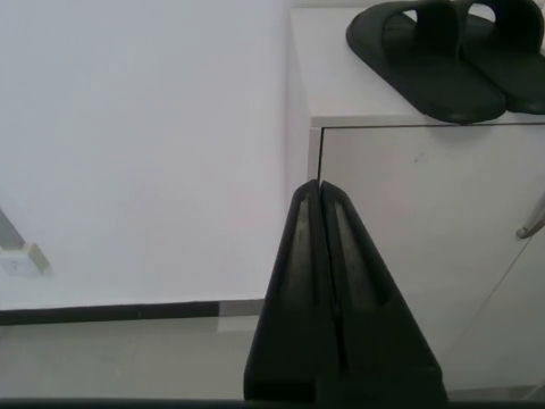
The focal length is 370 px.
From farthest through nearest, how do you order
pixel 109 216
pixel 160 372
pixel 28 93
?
pixel 160 372 > pixel 109 216 > pixel 28 93

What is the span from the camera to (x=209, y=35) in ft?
1.296

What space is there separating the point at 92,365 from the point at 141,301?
0.141 meters

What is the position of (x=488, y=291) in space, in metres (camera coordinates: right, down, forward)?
(0.217, 0.087, 0.360)

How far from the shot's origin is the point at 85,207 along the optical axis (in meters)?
0.549

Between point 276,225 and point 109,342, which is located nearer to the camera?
point 276,225

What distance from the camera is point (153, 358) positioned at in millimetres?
700

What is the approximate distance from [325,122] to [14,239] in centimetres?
56.9

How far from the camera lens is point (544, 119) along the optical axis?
0.222 m

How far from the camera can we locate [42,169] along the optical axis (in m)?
0.502

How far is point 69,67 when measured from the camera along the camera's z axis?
1.355 feet

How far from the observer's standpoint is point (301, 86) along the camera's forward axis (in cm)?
25.3

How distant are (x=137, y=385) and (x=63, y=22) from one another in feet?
1.918

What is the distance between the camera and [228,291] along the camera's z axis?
0.702 metres

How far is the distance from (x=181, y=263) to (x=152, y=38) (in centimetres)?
37.0

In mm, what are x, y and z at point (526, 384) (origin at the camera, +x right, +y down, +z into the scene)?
(404, 287, 565)

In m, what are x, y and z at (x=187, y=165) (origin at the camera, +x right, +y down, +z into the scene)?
(-0.114, -0.053, 0.504)

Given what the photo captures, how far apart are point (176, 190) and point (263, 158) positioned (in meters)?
0.136

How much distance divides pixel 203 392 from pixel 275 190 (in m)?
0.398

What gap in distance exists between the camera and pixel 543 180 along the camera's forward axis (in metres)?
0.259

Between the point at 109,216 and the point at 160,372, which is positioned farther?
the point at 160,372

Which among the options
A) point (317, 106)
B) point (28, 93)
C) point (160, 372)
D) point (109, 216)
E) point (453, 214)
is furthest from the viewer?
point (160, 372)

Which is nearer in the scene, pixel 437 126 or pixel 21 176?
pixel 437 126
